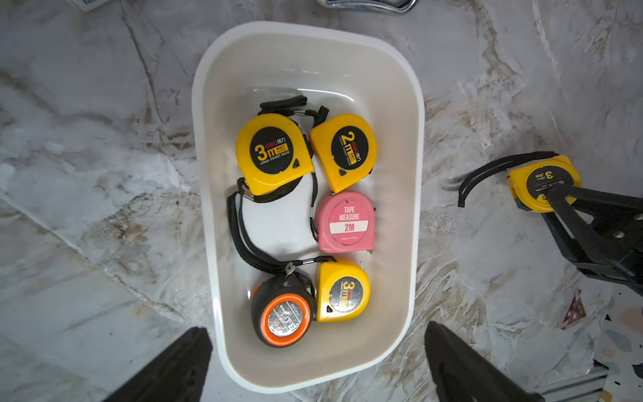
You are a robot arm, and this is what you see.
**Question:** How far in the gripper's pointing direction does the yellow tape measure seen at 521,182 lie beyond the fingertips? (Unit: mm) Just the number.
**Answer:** 175

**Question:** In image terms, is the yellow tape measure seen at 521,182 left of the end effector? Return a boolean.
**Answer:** False

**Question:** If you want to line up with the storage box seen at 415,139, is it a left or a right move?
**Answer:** right

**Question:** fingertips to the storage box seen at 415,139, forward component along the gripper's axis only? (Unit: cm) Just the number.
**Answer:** 12.5

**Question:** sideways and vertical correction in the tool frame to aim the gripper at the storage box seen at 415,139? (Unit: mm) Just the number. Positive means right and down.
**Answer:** (80, -53)

